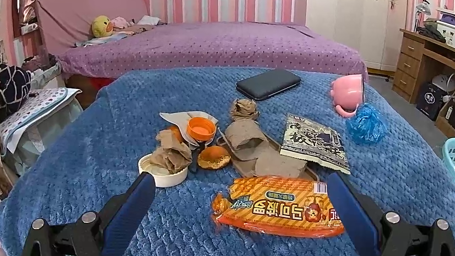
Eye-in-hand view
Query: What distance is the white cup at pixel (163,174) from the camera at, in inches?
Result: In camera coordinates, the white cup at pixel (163,174) has a depth of 9.2 in.
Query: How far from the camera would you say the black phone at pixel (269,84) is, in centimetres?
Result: The black phone at pixel (269,84) appears at a camera distance of 47.2 cm.
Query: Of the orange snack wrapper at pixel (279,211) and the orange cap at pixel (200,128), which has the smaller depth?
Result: When the orange snack wrapper at pixel (279,211) and the orange cap at pixel (200,128) are compared by distance to the camera, the closer is the orange snack wrapper.
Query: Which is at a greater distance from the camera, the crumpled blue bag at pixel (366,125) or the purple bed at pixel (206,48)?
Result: Of the crumpled blue bag at pixel (366,125) and the purple bed at pixel (206,48), the more distant from the viewpoint is the purple bed.
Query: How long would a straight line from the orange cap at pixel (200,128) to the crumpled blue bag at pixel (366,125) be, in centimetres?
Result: The straight-line distance between the orange cap at pixel (200,128) and the crumpled blue bag at pixel (366,125) is 26.2 cm.
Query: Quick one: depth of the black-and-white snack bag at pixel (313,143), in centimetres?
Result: The black-and-white snack bag at pixel (313,143) has a depth from the camera of 26.5 cm.
